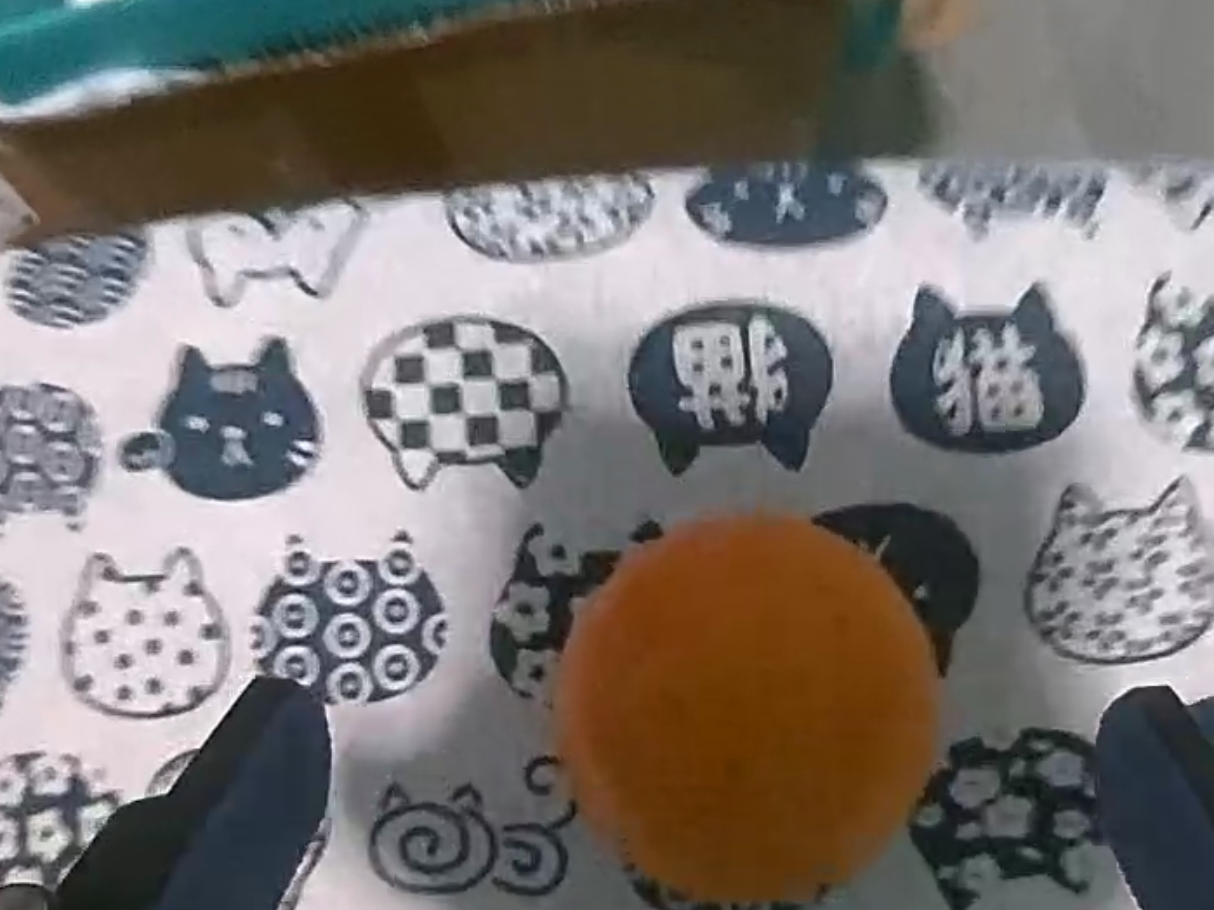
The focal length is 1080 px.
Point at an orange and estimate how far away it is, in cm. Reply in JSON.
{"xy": [751, 681], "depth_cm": 15.2}
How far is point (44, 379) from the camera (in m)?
0.210
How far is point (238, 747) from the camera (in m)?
0.096
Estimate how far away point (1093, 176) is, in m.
0.217
